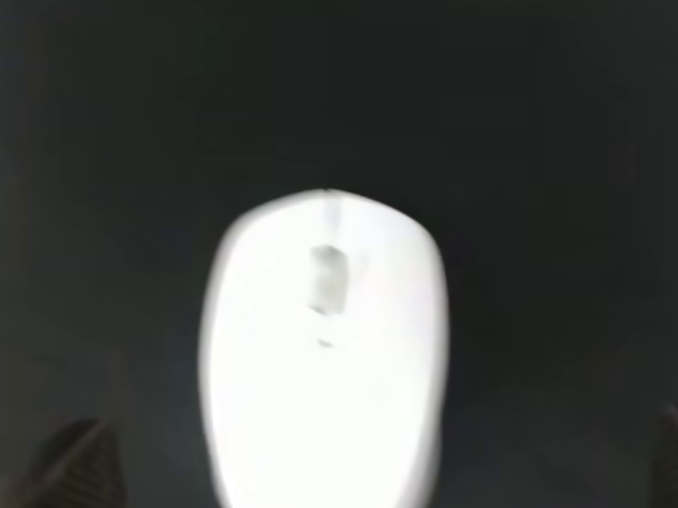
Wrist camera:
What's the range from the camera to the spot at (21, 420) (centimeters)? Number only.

22.4

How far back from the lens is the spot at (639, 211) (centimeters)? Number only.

21.6

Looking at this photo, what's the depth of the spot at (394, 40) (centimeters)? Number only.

21.3

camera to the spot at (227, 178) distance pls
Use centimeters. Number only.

21.7

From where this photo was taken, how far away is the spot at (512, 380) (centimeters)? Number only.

22.1

